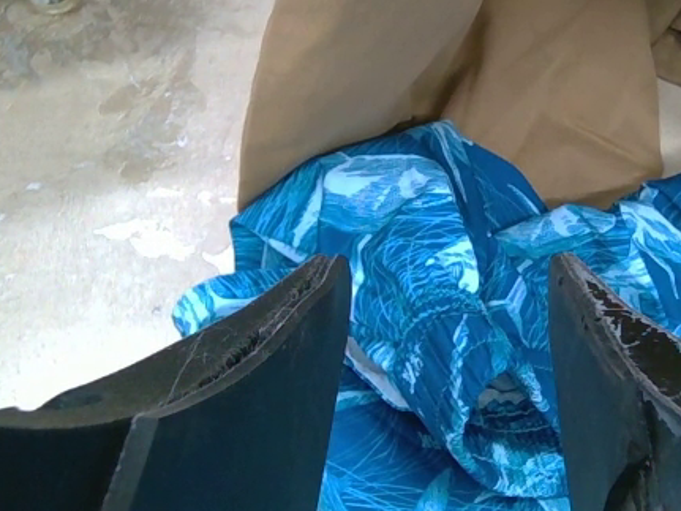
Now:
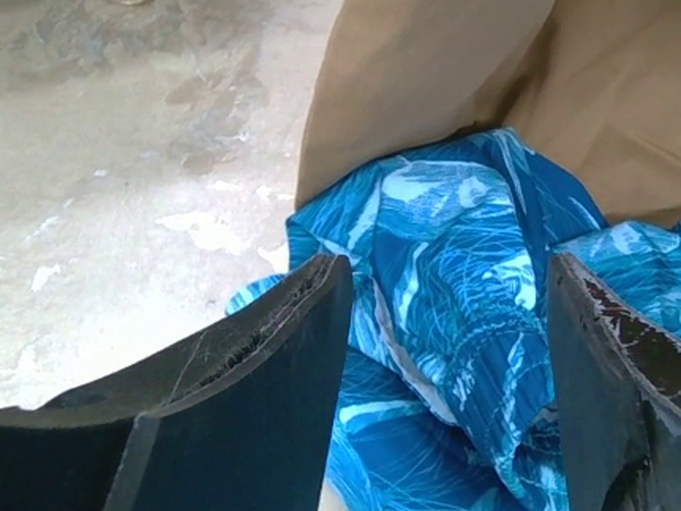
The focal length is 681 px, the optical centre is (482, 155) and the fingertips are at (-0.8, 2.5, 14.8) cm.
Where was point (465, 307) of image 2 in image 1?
[410, 293]
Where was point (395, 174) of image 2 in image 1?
[336, 170]
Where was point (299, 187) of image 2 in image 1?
[241, 189]
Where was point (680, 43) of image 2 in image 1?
[608, 32]
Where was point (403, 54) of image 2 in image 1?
[337, 51]
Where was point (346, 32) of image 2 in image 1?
[280, 31]
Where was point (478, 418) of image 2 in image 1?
[428, 398]
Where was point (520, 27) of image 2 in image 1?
[451, 22]
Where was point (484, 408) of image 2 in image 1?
[433, 389]
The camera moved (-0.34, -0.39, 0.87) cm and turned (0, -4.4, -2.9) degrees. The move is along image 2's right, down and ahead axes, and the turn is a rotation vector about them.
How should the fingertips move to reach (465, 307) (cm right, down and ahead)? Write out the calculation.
Same point in image 1: (410, 293)
Lens distortion: small
Corrected for the turn = (410, 293) rotated by (0, 4.4, 2.9) degrees = (456, 290)
Disparity in y = 290 - 307 = -17 px
Pixels from centre = 290 - 155 = 135 px
Depth = (focal length × move down - pixels from centre × move ahead) / disparity = (681 × (-0.39) - 135 × 0.87) / (-17) = (-265.59 - 117.45) / (-17) = -383.04 / (-17) = 22.5 cm
Right of the camera = (x - centre x) × depth / focal length = (465 - 482) × 22.5 / 681 = -0.6 cm
Down from the camera = (y - centre y) × depth / focal length = (307 - 155) × 22.5 / 681 = 5.0 cm
From the fingertips = (right, down, depth) - fingertips = (-0.6, 5.0, 22.5) - (-0.8, 2.5, 14.8) = (0.2, 2.5, 7.7) cm
Is that point where the fingertips would close? no
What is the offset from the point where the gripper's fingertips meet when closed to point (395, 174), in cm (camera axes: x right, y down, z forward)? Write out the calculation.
Same point in image 1: (336, 170)
Lens distortion: small
Corrected for the turn = (336, 170) rotated by (0, 4.4, 2.9) degrees = (389, 164)
Disparity in y = 164 - 174 = -10 px
Pixels from centre = 164 - 155 = 9 px
Depth = (focal length × move down - pixels from centre × move ahead) / disparity = (681 × (-0.39) - 9 × 0.87) / (-10) = (-265.59 - 7.83) / (-10) = -273.42 / (-10) = 27.3 cm
Right of the camera = (x - centre x) × depth / focal length = (395 - 482) × 27.3 / 681 = -3.5 cm
Down from the camera = (y - centre y) × depth / focal length = (174 - 155) × 27.3 / 681 = 0.8 cm
From the fingertips = (right, down, depth) - fingertips = (-3.5, 0.8, 27.3) - (-0.8, 2.5, 14.8) = (-2.7, -1.7, 12.5) cm
Is that point where the fingertips would close? no
